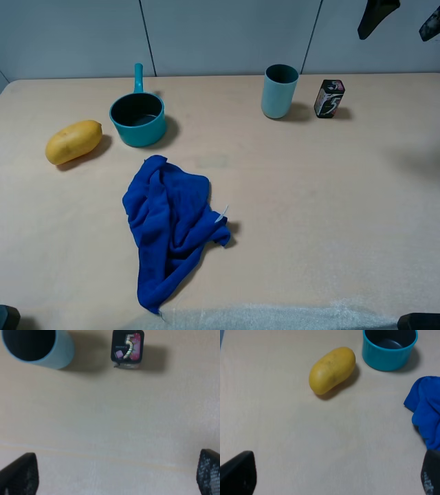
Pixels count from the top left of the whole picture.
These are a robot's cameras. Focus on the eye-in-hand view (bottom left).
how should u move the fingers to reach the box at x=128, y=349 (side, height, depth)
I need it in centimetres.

right 2.0, up 4.9, forward 17.7

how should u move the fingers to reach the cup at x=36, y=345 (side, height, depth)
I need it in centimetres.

left 11.6, up 4.8, forward 23.9

